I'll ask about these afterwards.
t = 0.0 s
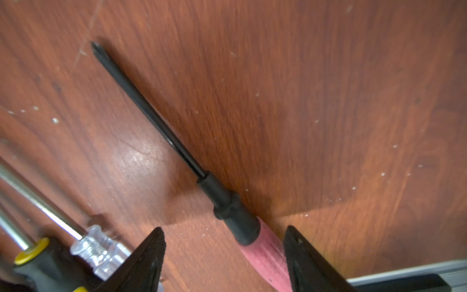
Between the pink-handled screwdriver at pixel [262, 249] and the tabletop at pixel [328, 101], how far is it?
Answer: Best guess: 3 in.
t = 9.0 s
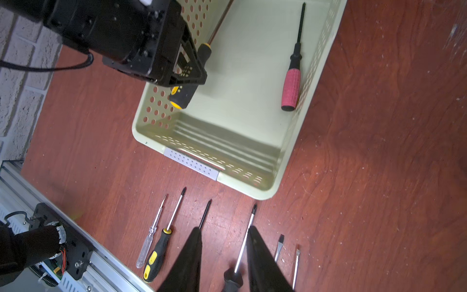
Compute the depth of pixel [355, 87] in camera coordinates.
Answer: Roughly 9 in from the viewpoint.
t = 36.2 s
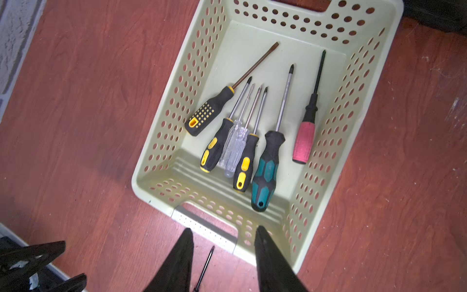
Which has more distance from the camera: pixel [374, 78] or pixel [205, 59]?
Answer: Pixel [205, 59], by depth.
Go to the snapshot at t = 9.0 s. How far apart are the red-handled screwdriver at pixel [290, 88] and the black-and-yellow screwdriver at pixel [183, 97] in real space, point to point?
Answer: Roughly 6 in in a straight line.
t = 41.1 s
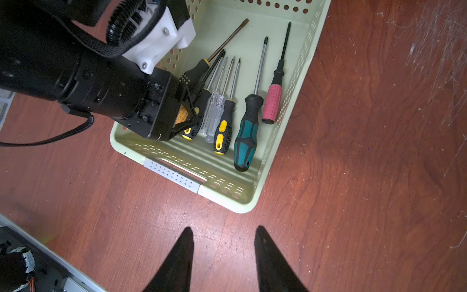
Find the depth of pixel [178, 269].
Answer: Roughly 3 in from the viewpoint.
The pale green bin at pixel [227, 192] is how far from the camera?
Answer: Estimated at 8 in.
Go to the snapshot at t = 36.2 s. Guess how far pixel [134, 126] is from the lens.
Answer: Pixel [134, 126] sits about 12 in away.
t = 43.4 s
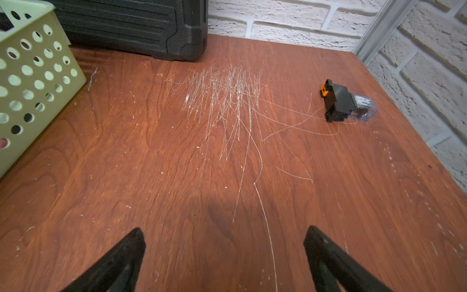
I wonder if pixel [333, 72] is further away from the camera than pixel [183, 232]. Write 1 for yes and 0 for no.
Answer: 1
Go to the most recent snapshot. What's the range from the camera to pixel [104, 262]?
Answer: Its depth is about 3 in.
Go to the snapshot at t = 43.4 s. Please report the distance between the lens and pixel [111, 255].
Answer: I'd estimate 3 in.
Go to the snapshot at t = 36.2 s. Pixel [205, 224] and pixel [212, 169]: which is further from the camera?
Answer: Looks like pixel [212, 169].
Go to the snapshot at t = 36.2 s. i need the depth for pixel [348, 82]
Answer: Approximately 8 in.
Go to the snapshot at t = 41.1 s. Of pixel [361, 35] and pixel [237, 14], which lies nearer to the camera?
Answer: Looks like pixel [361, 35].
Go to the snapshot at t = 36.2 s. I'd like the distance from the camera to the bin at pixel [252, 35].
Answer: Its depth is about 11 in.
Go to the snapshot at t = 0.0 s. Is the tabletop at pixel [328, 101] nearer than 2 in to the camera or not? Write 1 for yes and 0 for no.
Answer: 0
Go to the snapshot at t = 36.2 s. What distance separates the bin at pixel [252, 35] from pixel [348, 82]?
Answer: Estimated: 6 in.
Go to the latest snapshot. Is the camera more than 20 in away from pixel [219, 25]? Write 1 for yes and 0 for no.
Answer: 0
